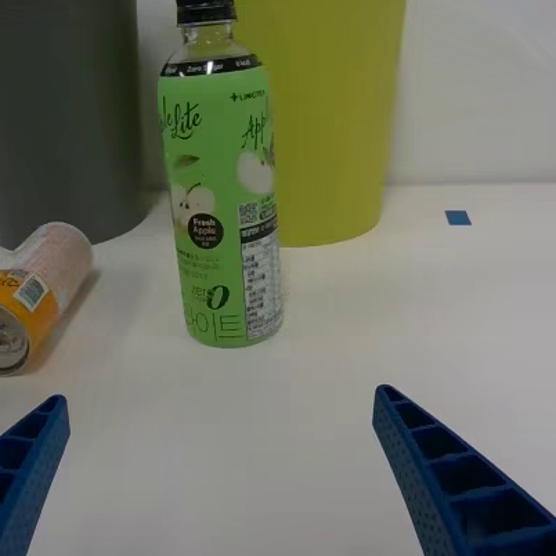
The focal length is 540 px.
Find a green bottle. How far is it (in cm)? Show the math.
Location: (216, 114)
Edge pixels: (166, 167), (273, 156)
Apparent size = √((273 − 166)² + (167 − 156)²) = 108 px
Actual size ≈ 6.0 cm
Depth = focal length × actual size ÷ apparent size = 540 × 6.0 ÷ 108 = 30.0 cm
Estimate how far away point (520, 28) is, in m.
0.519
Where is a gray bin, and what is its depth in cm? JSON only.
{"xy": [40, 101], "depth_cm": 44.3}
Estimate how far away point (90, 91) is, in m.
0.458
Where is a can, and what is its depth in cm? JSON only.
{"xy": [3, 320], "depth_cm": 31.5}
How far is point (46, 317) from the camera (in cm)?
33.9
